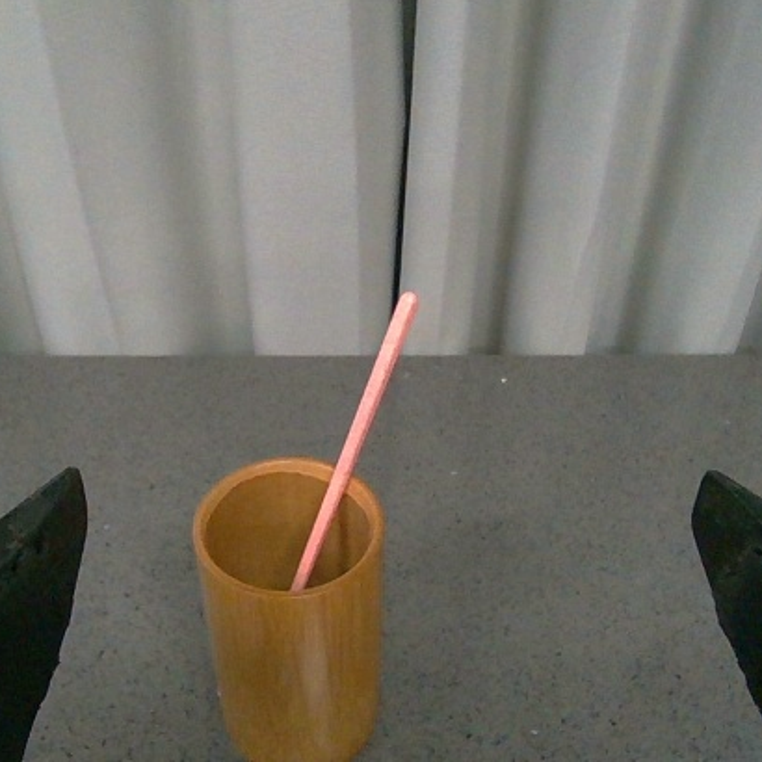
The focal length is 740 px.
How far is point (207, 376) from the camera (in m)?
0.641
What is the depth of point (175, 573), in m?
0.450
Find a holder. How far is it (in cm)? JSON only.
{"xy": [290, 612], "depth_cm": 28.3}
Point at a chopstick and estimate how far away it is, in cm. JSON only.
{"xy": [355, 433], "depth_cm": 32.3}
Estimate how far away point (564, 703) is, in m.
0.372
